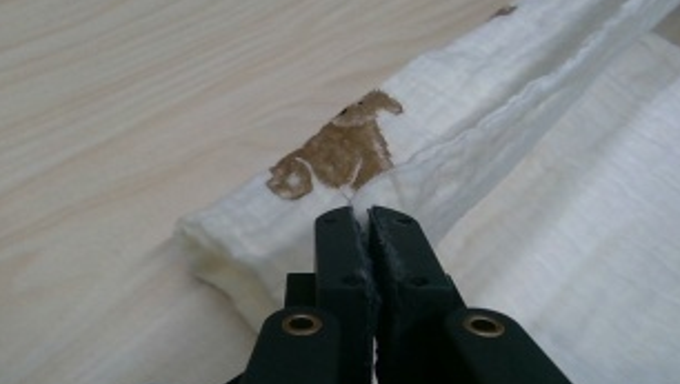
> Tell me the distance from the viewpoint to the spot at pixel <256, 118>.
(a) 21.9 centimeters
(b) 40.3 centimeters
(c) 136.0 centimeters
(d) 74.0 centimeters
a
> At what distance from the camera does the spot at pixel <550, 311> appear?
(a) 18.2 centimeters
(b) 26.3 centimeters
a
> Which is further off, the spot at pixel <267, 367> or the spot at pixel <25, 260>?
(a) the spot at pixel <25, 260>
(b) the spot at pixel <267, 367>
a
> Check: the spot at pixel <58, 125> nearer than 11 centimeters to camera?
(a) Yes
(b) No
b
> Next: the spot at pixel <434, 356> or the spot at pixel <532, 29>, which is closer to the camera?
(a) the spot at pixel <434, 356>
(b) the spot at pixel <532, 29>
a
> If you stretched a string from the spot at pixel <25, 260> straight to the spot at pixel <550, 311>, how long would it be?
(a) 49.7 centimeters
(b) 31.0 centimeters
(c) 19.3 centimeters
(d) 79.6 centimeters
c
